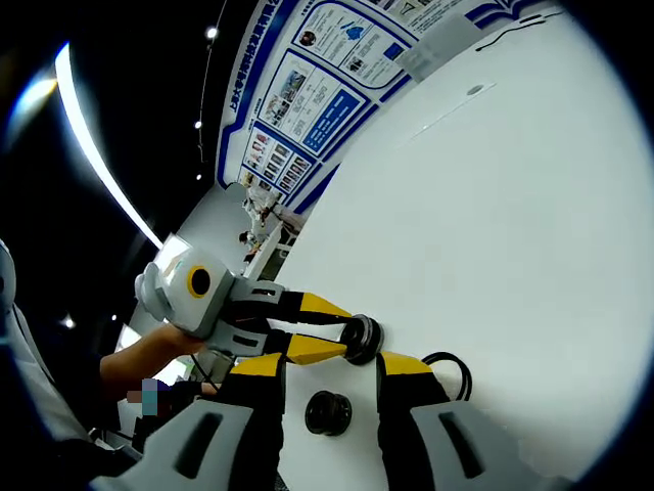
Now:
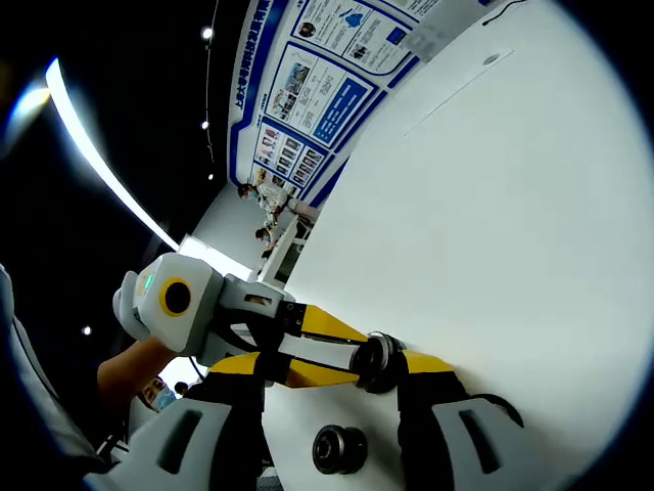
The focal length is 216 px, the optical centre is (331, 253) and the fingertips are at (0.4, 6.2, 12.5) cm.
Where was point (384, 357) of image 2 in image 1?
[364, 335]
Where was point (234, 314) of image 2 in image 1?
[241, 304]
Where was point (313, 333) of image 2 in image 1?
[309, 312]
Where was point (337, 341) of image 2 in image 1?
[329, 320]
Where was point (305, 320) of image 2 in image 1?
[302, 303]
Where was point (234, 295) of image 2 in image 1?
[243, 289]
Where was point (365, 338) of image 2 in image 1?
[350, 316]
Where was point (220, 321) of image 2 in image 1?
[227, 311]
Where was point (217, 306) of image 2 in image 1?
[227, 297]
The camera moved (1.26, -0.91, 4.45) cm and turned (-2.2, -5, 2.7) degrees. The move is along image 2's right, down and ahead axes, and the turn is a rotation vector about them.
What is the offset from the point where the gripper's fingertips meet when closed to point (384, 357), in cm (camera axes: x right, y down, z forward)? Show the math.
Same point in image 1: (364, 335)
Lens distortion: too large to triangulate
Estimated depth ≈ 11.8 cm
Right of the camera ≈ 3.3 cm
Down from the camera ≈ 6.4 cm
From the fingertips = (right, down, depth) − fingertips = (3.3, 6.4, 11.8) − (0.4, 6.2, 12.5) = (2.9, 0.2, -0.7) cm
Would closing now pinch that exact spot? maybe
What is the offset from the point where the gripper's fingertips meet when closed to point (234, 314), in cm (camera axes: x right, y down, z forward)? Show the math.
Same point in image 1: (241, 304)
Lens distortion: too large to triangulate
Estimated depth ≈ 16.1 cm
Right of the camera ≈ -8.0 cm
Down from the camera ≈ 5.1 cm
From the fingertips = (right, down, depth) − fingertips = (-8.0, 5.1, 16.1) − (0.4, 6.2, 12.5) = (-8.4, -1.1, 3.6) cm
Would closing now pinch that exact spot? no
